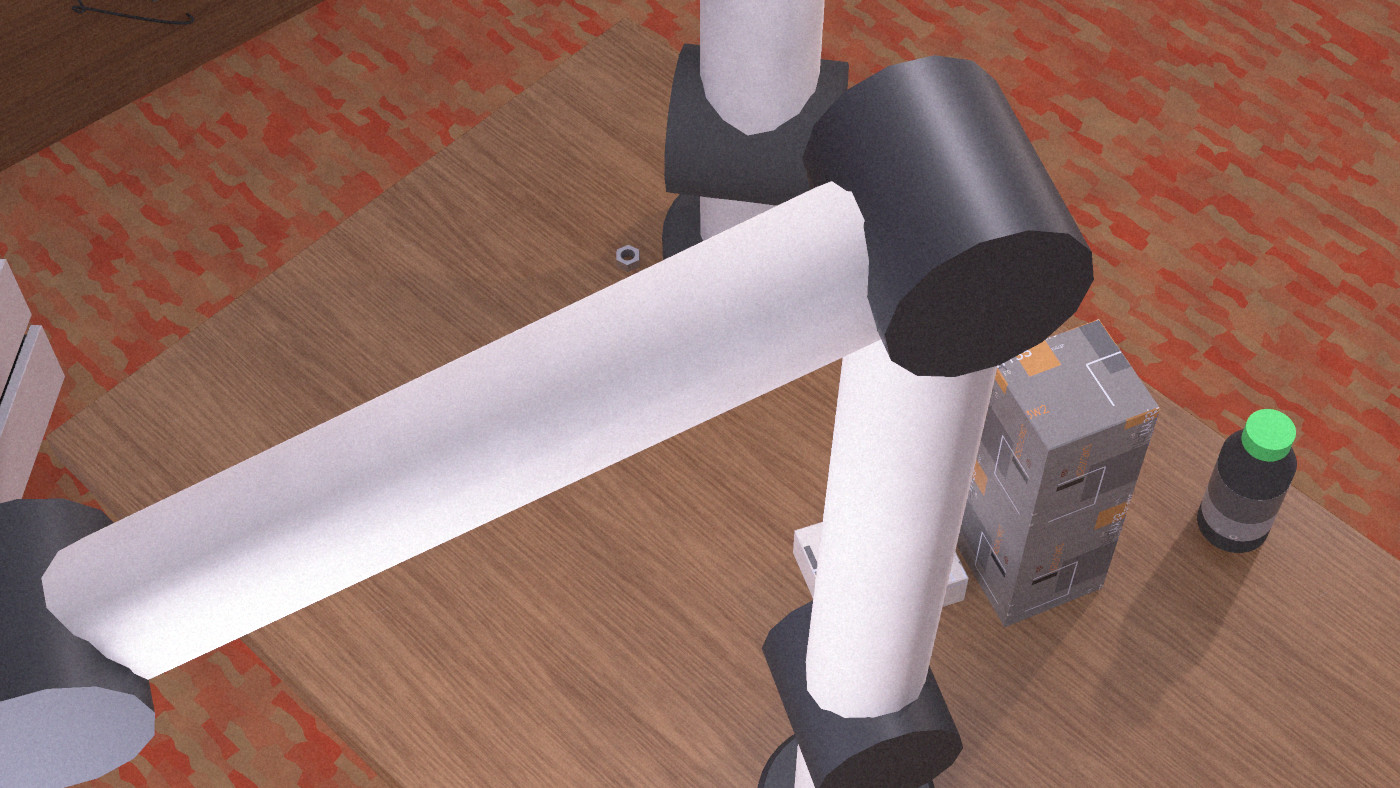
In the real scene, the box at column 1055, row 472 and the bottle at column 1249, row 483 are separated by 18 centimetres, point to point.
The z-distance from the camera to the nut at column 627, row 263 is 143 centimetres.
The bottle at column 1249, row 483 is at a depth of 124 centimetres.
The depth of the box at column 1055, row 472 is 113 centimetres.
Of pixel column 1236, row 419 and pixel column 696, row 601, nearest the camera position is pixel column 696, row 601.
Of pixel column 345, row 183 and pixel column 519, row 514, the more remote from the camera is pixel column 345, row 183.
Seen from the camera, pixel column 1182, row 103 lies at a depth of 252 centimetres.
